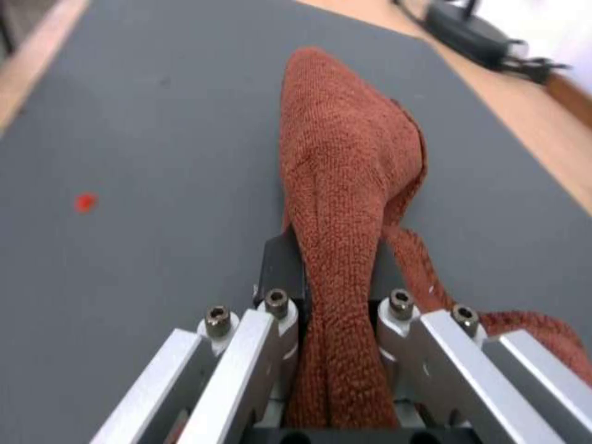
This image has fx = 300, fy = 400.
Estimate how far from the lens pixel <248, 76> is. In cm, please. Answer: Around 24 cm
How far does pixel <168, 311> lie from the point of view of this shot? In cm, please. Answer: Around 12 cm
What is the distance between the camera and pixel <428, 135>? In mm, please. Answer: Around 264 mm
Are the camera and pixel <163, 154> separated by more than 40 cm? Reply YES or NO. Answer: NO
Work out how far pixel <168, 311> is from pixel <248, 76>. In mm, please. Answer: Around 166 mm
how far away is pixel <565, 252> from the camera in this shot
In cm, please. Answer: Around 22 cm
